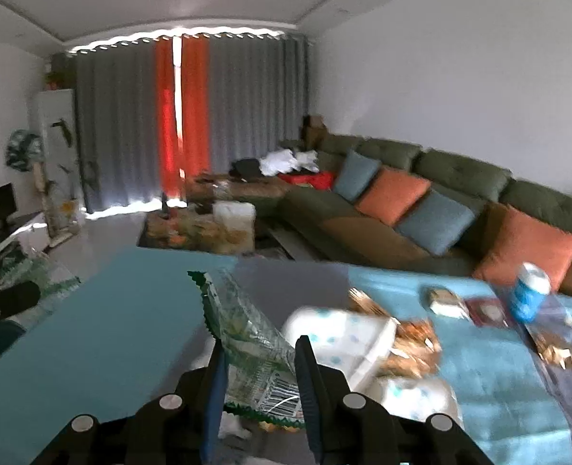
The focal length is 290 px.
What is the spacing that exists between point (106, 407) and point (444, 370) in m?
0.330

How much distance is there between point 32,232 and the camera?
196.5 cm

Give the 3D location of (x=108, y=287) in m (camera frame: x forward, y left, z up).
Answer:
(0.362, 0.254, -0.073)

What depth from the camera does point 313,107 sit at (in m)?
3.815

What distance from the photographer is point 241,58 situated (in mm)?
3335

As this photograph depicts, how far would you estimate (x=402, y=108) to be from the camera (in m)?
2.317

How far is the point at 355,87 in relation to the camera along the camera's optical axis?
9.537ft

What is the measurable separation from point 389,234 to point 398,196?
37.6cm

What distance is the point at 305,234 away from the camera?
2113mm

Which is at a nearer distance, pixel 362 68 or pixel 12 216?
pixel 12 216

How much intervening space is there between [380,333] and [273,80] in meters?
3.972

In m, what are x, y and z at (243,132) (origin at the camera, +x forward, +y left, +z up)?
(3.695, 0.532, 1.327)

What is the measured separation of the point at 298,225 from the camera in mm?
2191

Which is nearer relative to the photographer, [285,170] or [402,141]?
[402,141]

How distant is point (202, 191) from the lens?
90.93 inches

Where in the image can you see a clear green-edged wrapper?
[243, 331]

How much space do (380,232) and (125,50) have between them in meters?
3.625

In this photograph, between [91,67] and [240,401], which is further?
[91,67]
